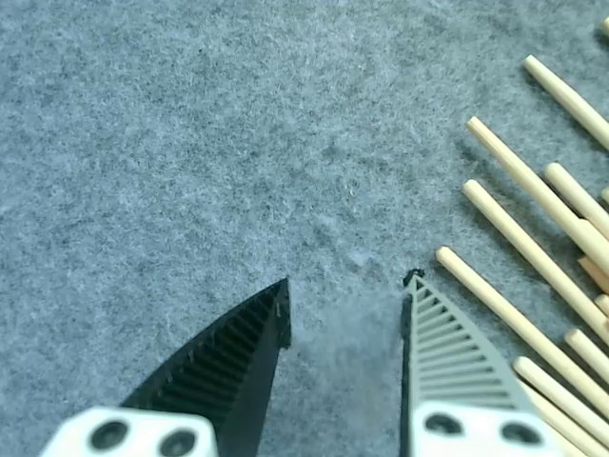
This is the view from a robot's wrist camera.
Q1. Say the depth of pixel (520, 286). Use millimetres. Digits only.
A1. 146

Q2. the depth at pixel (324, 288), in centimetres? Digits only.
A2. 15.0

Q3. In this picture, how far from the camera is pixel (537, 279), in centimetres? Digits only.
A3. 14.6

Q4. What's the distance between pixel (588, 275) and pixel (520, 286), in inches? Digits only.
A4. 0.9

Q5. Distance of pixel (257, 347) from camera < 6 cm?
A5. no

